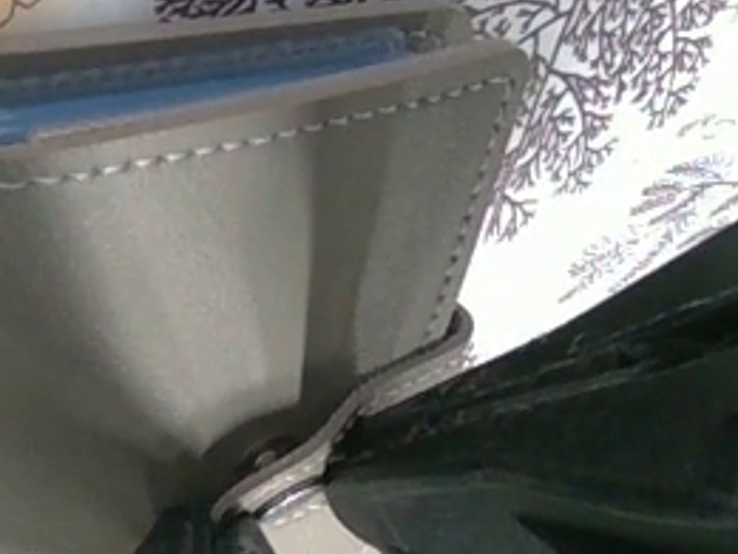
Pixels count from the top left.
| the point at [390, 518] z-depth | 0.142 metres |
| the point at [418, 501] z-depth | 0.134 metres |
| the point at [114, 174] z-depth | 0.106 metres |
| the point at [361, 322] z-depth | 0.142 metres |
